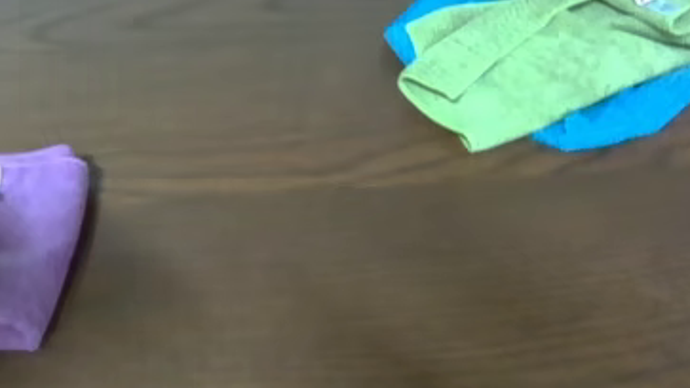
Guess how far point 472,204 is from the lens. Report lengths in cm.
Around 44.3 centimetres.
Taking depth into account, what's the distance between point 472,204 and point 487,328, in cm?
I get 9.7 centimetres.
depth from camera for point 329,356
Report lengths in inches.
I'd say 14.2 inches.
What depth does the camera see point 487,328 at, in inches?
The camera is 14.9 inches from point 487,328.
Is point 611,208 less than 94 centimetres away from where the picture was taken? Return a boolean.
True
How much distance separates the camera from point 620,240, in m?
0.424 metres or so.
